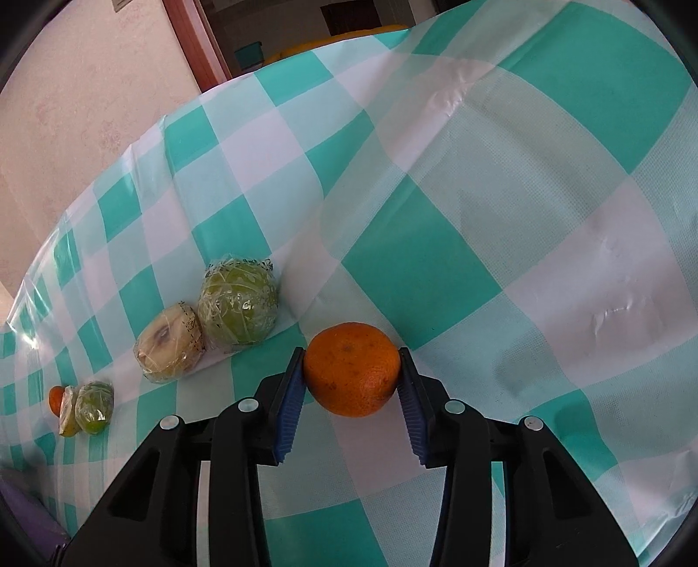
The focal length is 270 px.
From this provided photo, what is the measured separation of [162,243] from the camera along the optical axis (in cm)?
19.8

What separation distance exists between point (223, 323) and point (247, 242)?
6.8cm

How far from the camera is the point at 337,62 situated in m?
0.173

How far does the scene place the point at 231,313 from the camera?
153 millimetres

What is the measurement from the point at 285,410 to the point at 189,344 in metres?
0.120

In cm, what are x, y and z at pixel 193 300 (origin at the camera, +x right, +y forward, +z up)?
(-13.2, 19.7, -0.8)

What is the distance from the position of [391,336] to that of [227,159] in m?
0.187

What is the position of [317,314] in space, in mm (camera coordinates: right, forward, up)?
(-19, 157, -14)

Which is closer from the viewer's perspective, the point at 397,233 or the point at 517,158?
the point at 517,158

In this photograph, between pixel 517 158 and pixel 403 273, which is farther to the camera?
pixel 403 273

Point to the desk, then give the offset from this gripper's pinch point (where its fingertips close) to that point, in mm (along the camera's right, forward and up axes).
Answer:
(545,244), offset (58, -64, 50)

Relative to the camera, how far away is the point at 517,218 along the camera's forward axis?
2.74 inches

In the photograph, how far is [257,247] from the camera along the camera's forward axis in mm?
191

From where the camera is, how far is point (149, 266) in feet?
0.649

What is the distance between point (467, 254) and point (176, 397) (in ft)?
0.684

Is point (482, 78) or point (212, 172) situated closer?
point (482, 78)

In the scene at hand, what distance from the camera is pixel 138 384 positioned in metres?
0.178

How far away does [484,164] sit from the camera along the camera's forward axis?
0.237 feet
